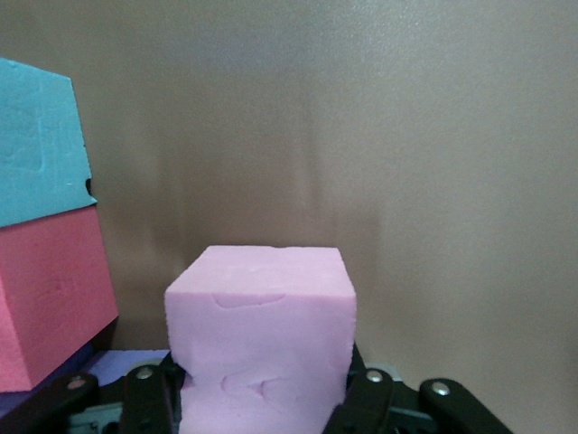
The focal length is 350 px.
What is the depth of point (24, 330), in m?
0.13
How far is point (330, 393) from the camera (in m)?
0.12
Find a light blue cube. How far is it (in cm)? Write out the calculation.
Position in the image: (41, 146)
Endpoints: (48, 71), (48, 215)
Size in the image = 215 - 71 = 144 px
Actual size ≈ 6.1 cm
Depth = focal length × actual size / size in the image = 350 × 6.1 / 144 = 14.8 cm
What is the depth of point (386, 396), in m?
0.10
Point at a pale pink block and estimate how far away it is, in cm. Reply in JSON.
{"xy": [261, 349], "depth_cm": 11.3}
